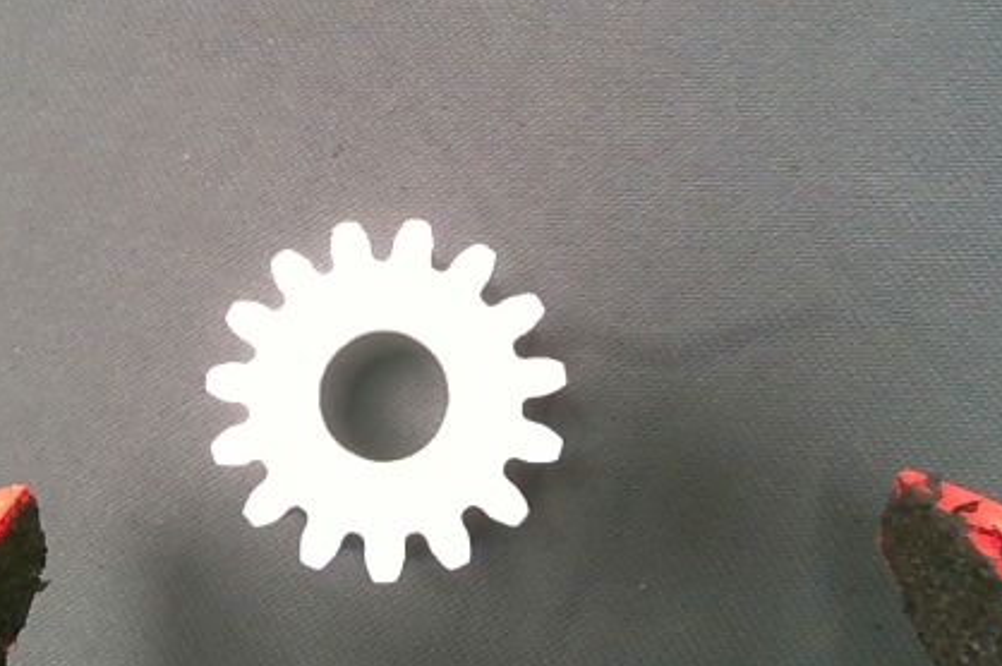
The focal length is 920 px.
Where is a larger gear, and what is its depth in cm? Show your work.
Position in the image: (387, 501)
Edge pixels: (381, 260), (393, 579)
Size in pixels = sqrt((393 - 381)^2 + (579 - 260)^2) = 319 px
True size ≈ 3.8 cm
Depth = focal length * true size / size in pixels = 920 * 3.8 / 319 = 11.0 cm
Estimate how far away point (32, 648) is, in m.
0.13
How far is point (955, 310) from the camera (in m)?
0.12
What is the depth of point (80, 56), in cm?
14.4
